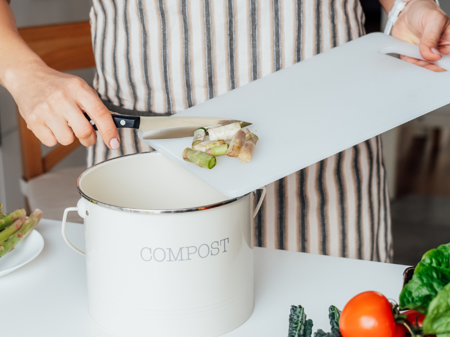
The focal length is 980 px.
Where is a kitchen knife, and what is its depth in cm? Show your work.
Location: (167, 124)
Opposite edges: (90, 123), (248, 125)
Apparent span = sqrt((248 - 90)^2 + (125 - 123)^2) = 158 px
Physical span: about 18.8 cm
Distance = focal length * physical span / apparent span = 980 * 18.8 / 158 = 116.6 cm
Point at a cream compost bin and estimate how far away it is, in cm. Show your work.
Location: (164, 250)
Opposite edges: (95, 166), (230, 329)
Apparent span = sqrt((230 - 95)^2 + (329 - 166)^2) = 212 px
Physical span: about 23.0 cm
Distance = focal length * physical span / apparent span = 980 * 23.0 / 212 = 106.3 cm
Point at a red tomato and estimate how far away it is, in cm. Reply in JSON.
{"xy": [371, 326], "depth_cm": 94.7}
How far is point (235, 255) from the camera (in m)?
1.07
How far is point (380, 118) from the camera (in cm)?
113.8
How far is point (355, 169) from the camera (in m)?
1.49
